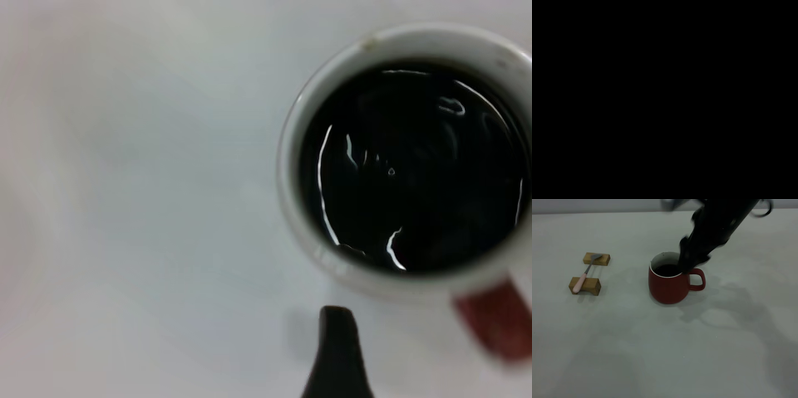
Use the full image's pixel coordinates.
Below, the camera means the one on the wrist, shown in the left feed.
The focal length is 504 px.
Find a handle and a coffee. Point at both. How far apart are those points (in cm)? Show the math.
Handle: at (497, 321), depth ~ 22.7 cm
Coffee: at (411, 166), depth ~ 23.3 cm
Gap across the image ~ 7.9 cm
Depth gap = 23.3 - 22.7 = 0.6 cm
Distance = sqrt(gap across the image**2 + depth gap**2) = sqrt(7.9**2 + 0.6**2) = 7.9 cm
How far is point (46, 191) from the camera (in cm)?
26.8
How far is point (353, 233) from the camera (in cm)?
23.7
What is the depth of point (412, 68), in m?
0.23
